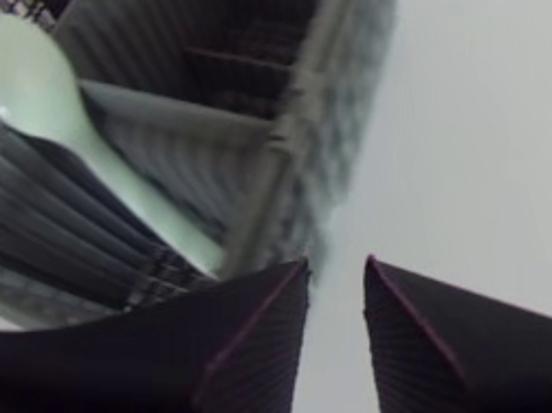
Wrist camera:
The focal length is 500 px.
Camera-to-spot at (306, 381) range? Answer in a sentence.
Answer:
Along the camera's viewing axis, the spot at (306, 381) is 19.7 cm out.
I'd like the distance from the camera to the spot at (177, 3). Answer in a sentence.
Answer:
From the lens, the spot at (177, 3) is about 18.0 cm away.
Say the depth of the pale green spoon @ (67, 130). Answer in a sentence.
Answer:
The picture puts the pale green spoon @ (67, 130) at a depth of 12.3 cm.
